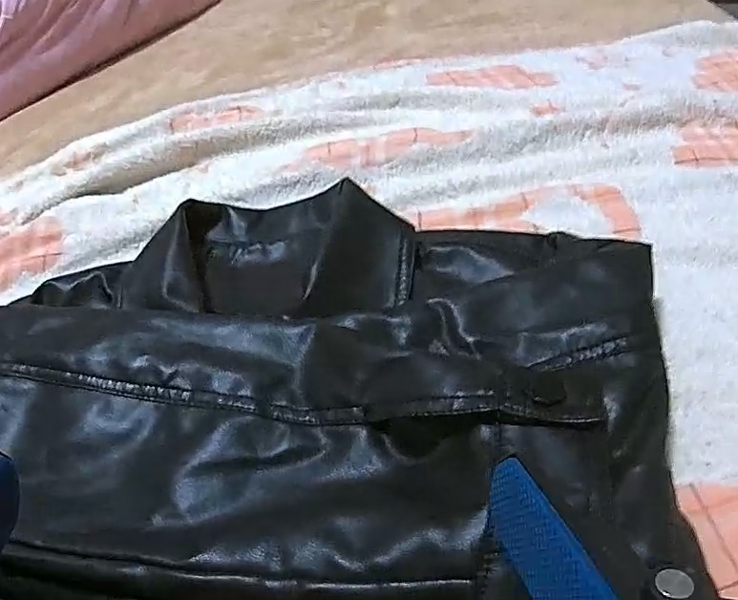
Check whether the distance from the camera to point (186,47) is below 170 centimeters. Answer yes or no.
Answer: yes
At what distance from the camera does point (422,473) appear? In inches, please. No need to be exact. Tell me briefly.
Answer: The camera sees point (422,473) at a depth of 9 inches.
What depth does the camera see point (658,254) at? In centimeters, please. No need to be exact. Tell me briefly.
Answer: Point (658,254) lies at roughly 34 centimeters from the camera.
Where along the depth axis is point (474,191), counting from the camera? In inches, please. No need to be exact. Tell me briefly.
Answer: Measured from the camera, point (474,191) is 16 inches away.
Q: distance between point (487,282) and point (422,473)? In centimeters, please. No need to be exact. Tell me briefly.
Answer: As the crow flies, point (487,282) to point (422,473) is 12 centimeters.
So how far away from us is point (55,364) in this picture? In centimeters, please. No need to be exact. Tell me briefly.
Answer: The distance from the camera to point (55,364) is 29 centimeters.
